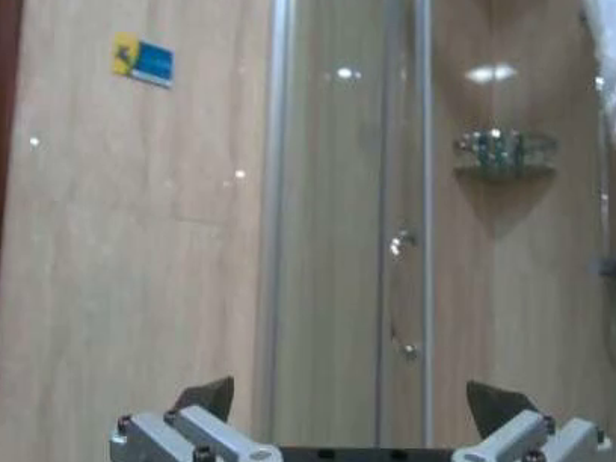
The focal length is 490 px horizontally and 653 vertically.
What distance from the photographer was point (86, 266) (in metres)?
0.95

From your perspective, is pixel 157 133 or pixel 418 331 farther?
pixel 157 133

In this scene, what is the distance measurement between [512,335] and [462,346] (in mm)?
161

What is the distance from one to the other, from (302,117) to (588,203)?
805 mm

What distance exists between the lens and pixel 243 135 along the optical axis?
1.13 meters

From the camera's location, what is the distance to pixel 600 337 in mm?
1253

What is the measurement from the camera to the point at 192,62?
1.09 m

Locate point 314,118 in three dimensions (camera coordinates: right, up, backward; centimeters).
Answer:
(1.6, 20.5, -118.9)

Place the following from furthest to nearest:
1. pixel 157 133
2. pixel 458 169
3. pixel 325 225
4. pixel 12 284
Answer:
pixel 458 169 → pixel 325 225 → pixel 157 133 → pixel 12 284

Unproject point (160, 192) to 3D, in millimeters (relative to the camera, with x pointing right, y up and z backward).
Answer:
(-306, 61, -1030)

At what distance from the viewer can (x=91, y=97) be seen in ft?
3.23

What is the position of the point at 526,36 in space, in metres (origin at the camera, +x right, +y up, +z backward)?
(0.679, 0.454, -1.501)

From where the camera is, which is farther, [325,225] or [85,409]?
[325,225]

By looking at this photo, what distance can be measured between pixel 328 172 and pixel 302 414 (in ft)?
1.39

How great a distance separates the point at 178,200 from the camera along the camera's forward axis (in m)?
1.05

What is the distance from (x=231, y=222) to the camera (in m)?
1.10

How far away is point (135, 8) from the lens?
1.04 m

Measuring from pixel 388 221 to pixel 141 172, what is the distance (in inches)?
20.45

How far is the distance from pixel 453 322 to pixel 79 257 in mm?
1001

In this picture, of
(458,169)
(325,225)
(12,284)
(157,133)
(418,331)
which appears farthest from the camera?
(458,169)

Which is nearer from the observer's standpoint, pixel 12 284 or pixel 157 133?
pixel 12 284

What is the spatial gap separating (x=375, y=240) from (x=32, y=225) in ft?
2.04

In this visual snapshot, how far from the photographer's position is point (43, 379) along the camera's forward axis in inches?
35.25
